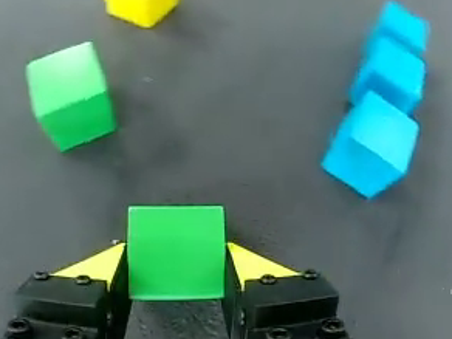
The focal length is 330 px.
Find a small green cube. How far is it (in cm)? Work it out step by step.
Location: (177, 245)
Edge pixels: (127, 253), (225, 253)
Span in pixels = 225 - 127 = 98 px
Real span ≈ 3.0 cm
Depth = focal length · real span / span in pixels = 330 · 3.0 / 98 = 10.1 cm
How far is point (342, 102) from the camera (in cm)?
16.1
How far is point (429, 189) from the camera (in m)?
0.136
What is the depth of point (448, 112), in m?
0.163
